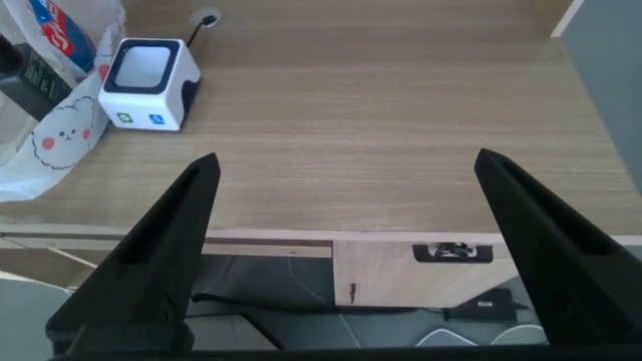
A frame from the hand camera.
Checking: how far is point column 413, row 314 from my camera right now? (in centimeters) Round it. 103
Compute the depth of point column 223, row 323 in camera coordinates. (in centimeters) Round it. 96
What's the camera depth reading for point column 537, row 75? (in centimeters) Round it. 50
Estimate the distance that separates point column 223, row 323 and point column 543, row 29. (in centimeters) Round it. 103
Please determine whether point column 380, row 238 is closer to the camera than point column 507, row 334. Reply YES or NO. YES
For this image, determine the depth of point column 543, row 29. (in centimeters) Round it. 55
